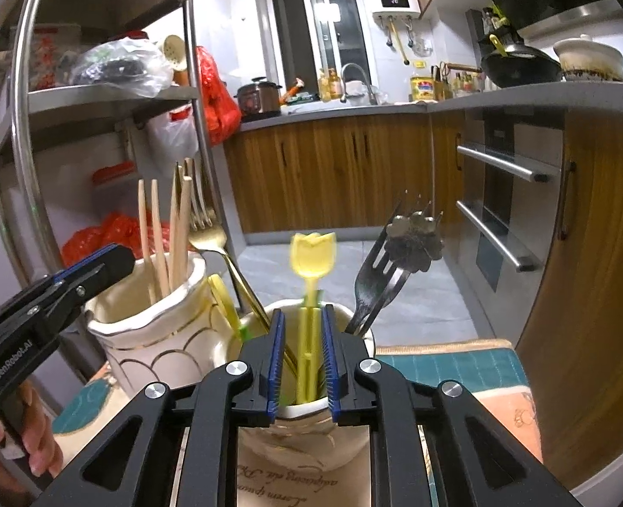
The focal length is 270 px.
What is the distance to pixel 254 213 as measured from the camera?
1654 mm

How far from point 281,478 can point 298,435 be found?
81mm

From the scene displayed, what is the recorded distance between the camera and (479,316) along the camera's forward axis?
0.809m

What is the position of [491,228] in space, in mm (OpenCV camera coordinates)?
(538, -72, 670)

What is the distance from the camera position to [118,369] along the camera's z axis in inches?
4.25

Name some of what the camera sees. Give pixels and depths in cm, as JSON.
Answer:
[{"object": "cup", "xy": [304, 433], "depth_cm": 10.1}]

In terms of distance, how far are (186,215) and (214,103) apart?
4.457ft

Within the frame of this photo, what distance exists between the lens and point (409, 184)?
1407mm

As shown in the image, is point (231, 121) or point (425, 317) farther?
point (231, 121)

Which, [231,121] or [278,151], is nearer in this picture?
[231,121]

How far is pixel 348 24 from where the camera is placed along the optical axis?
1.530 metres

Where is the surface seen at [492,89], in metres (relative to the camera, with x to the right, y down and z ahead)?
(1.062, -0.945, 1.081)

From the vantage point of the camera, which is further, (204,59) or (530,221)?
(204,59)

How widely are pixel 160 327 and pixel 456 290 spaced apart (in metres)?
1.207

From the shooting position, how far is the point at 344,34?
1.581 m

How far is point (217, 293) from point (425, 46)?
84.57 inches

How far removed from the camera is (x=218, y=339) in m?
0.132

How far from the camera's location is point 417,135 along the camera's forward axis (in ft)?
4.172
